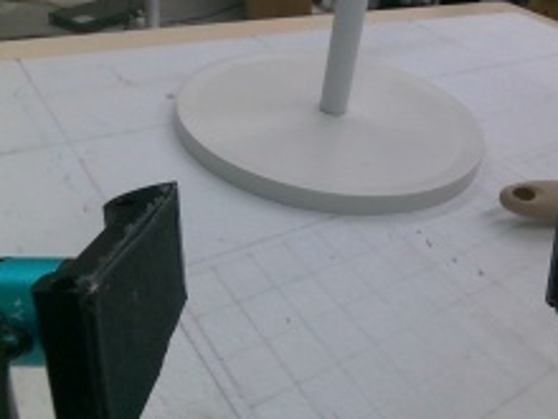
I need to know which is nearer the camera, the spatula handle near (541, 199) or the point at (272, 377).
point at (272, 377)
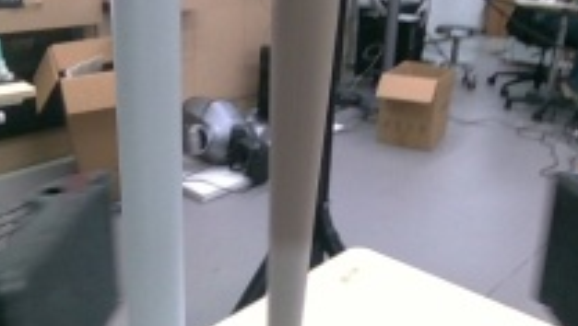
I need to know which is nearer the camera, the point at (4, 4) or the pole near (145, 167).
pole near (145, 167)
